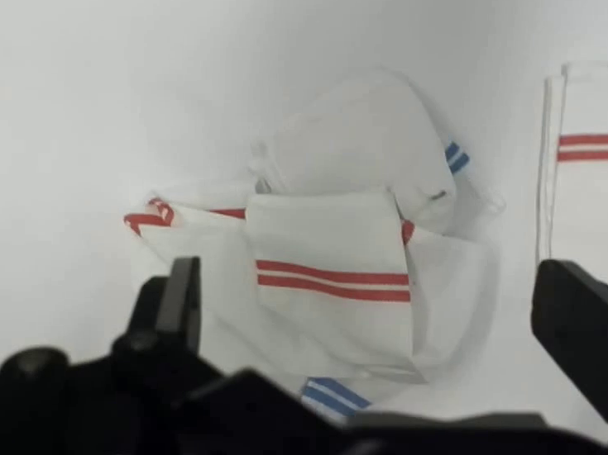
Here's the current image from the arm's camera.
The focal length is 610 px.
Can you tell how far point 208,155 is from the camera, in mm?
582 millimeters
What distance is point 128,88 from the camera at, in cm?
55.8 centimeters
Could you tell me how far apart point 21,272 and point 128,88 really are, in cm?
23.5 centimeters
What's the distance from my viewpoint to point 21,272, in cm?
62.5 centimeters
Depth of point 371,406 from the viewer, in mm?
636 millimeters
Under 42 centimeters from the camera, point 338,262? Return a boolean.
false
